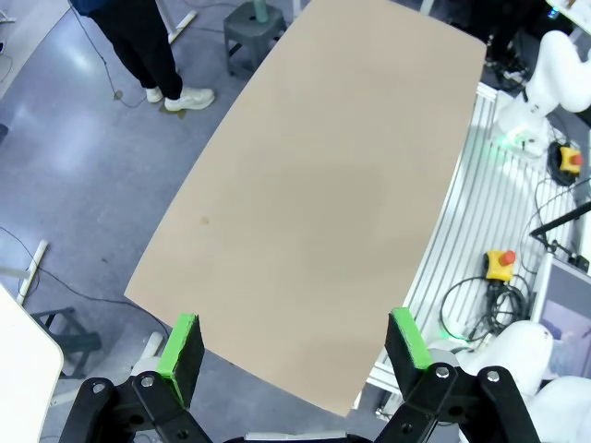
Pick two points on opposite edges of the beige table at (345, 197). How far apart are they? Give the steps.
True size ≈ 59.5 cm
Edges: (215, 132), (429, 239)
Size in the image = √((429 - 215)² + (239 - 132)²) = 239 px
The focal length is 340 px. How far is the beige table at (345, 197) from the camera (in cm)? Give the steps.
Depth = focal length × true size / size in the image = 340 × 59.5 / 239 = 84.6 cm
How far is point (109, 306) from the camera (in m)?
1.62
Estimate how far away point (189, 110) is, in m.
1.87
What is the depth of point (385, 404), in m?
1.41
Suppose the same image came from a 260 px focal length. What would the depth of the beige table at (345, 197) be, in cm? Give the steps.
Depth = focal length × true size / size in the image = 260 × 59.5 / 239 = 64.7 cm
